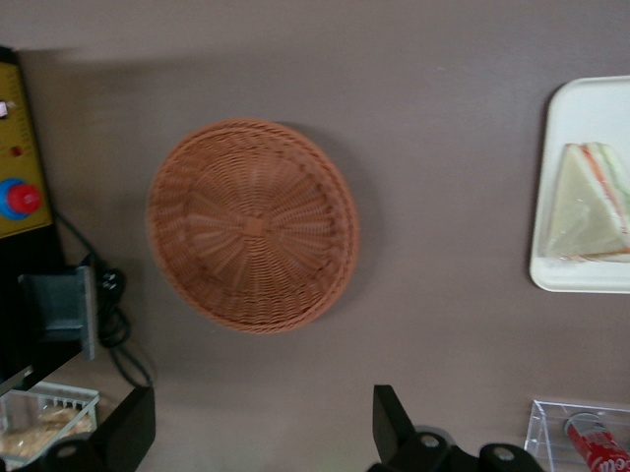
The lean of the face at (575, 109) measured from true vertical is 89 deg.
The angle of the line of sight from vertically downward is 18 deg.
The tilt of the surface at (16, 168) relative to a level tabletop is 85 deg.
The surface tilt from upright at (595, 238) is 43 deg.
